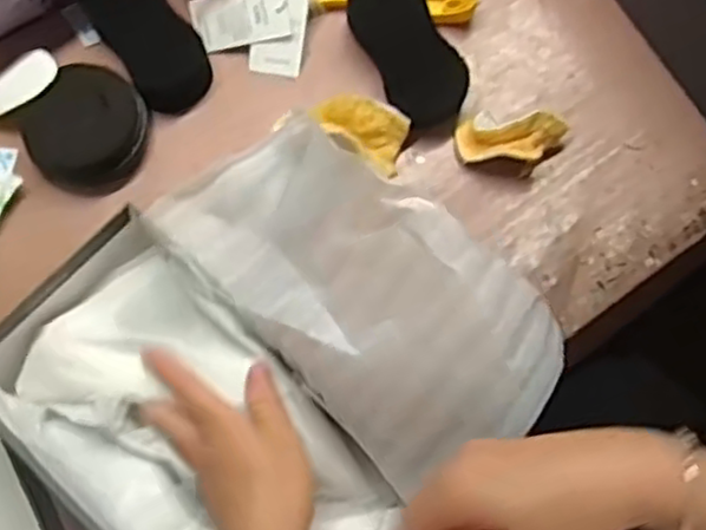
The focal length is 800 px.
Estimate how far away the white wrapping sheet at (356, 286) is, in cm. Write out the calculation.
Opposite edges: (246, 150), (516, 436)
True span: about 23.5 cm
Span in the image = sqrt((516 - 246)^2 + (436 - 150)^2) = 393 px
Distance = focal length * true span / span in the image = 800 * 23.5 / 393 = 47.8 cm
